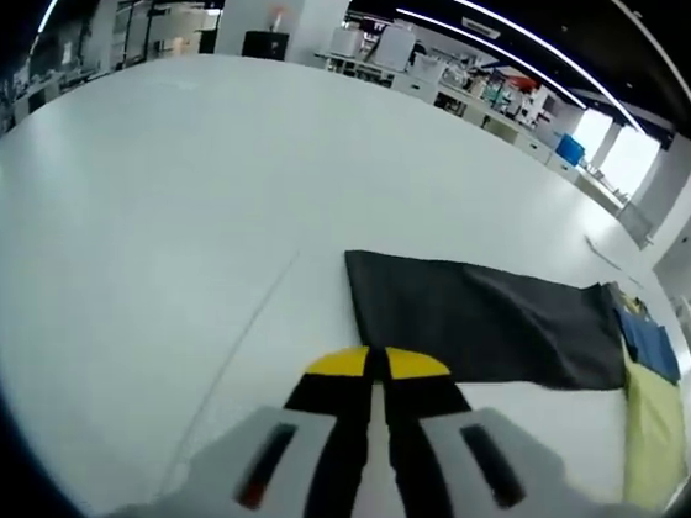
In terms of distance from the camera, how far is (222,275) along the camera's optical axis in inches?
5.69

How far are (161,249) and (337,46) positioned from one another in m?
2.395

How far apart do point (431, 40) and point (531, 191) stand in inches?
257.43

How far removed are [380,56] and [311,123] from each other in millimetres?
2002

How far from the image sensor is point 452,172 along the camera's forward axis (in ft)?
1.131

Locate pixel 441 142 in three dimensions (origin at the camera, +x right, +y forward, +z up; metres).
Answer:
(0.180, 0.439, 0.223)

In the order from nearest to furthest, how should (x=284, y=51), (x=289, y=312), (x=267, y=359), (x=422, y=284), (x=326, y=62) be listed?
(x=267, y=359) < (x=289, y=312) < (x=422, y=284) < (x=284, y=51) < (x=326, y=62)

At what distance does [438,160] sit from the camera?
0.360 meters

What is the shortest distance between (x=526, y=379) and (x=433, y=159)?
327mm

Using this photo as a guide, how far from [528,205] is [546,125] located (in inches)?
112.95

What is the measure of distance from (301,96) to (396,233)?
40.9cm

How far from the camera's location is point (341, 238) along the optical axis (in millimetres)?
190

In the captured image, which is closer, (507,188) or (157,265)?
(157,265)

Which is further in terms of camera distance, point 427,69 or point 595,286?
point 427,69

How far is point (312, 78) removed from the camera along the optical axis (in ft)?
2.068

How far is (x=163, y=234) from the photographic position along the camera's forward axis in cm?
15.0

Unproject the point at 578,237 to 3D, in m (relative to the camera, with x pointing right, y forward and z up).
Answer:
(0.432, 0.341, 0.031)

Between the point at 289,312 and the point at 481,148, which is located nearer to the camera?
the point at 289,312

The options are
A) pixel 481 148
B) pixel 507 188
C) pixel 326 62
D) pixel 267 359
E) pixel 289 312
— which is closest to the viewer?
pixel 267 359

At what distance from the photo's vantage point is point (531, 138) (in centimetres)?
167.0

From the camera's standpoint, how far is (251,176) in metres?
0.218

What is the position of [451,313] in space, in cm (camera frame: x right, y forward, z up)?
(7.0, 16.1, -3.8)

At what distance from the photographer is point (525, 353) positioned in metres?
0.146
